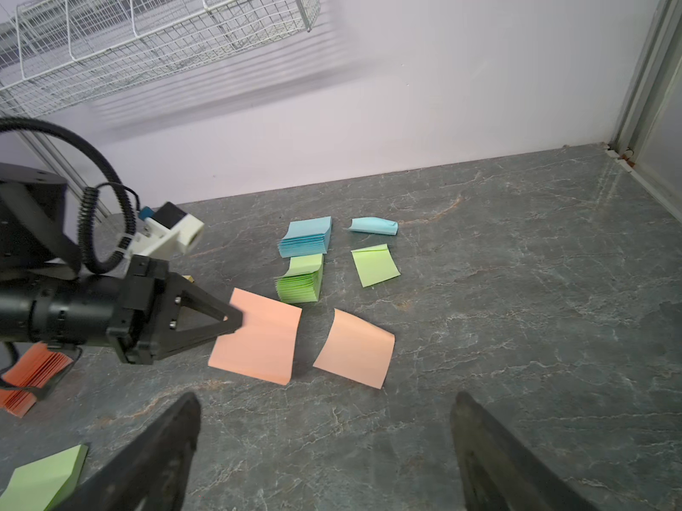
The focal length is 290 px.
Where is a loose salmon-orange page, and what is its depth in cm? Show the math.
Pixel: (353, 349)
Endpoints: (327, 338), (390, 361)
Size in pixels = √((390 - 327)² + (361 - 338)²) = 67 px
Physical size ≈ 7.3 cm
Distance from the camera = focal length × physical size / size in pixels = 290 × 7.3 / 67 = 31.6 cm
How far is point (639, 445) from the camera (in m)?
0.21
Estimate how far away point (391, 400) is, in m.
0.27
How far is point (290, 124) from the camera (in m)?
0.56
